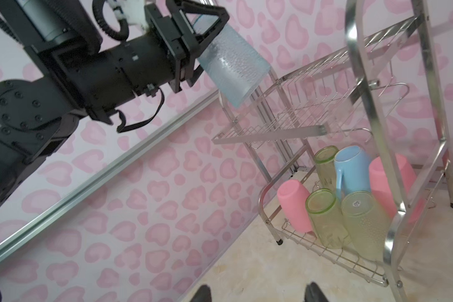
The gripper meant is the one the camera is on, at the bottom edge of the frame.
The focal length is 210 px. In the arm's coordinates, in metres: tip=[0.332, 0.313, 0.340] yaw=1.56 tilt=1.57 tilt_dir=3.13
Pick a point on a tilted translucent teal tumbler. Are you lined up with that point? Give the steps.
Tilted translucent teal tumbler: at (232, 69)
Spot straight below the gripper: below the picture
Offset right in the picture ~ 0.017 m
Offset up in the picture ~ 0.261 m
Picture right, in the arm's axes = (cos(yaw), sin(yaw)) = (cos(1.56), sin(1.56)) = (0.011, 1.000)
Picture up, in the arm's axes = (-sin(yaw), cos(yaw)) = (-1.000, 0.011)
Move = offset right * picture right + offset up * picture up = 0.017 * (0.011, 1.000) + 0.261 * (-1.000, 0.011) = (-0.261, 0.020) m
New position = tip + move = (0.332, 0.313) + (-0.261, 0.020) = (0.071, 0.333) m
Distance to move = sqrt((-0.261)**2 + 0.020**2) = 0.262 m
Lined up (within 0.02 m)? 0.262 >= 0.02, so no
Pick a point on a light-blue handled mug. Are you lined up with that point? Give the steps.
Light-blue handled mug: at (351, 166)
Spot straight below the gripper: below the picture
Offset right in the picture ~ 0.127 m
Offset up in the picture ~ 0.326 m
Picture right, in the arm's axes = (cos(yaw), sin(yaw)) = (cos(1.56), sin(1.56)) = (0.011, 1.000)
Picture up, in the arm's axes = (-sin(yaw), cos(yaw)) = (-1.000, 0.011)
Move = offset right * picture right + offset up * picture up = 0.127 * (0.011, 1.000) + 0.326 * (-1.000, 0.011) = (-0.325, 0.131) m
New position = tip + move = (0.332, 0.313) + (-0.325, 0.131) = (0.007, 0.444) m
Distance to move = sqrt((-0.325)**2 + 0.131**2) = 0.350 m
Lined up (within 0.02 m)? 0.350 >= 0.02, so no
